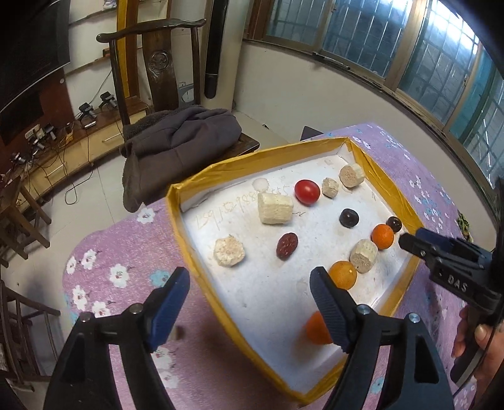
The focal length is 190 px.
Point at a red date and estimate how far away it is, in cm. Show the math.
Location: (287, 246)
Opposite edges: (277, 257), (295, 234)
Size in pixels = √((295 − 277)² + (257 − 234)²) = 29 px
Real size ≈ 3.0 cm
Distance = focal length × real size ÷ size in pixels = 190 × 3.0 ÷ 29 = 19.7 cm
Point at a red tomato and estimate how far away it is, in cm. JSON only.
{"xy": [307, 191], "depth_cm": 22.2}
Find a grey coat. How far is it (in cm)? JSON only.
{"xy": [180, 139], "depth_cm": 59.1}
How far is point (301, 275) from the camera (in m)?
0.187
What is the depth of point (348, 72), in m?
0.904
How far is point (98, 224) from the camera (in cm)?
94.0
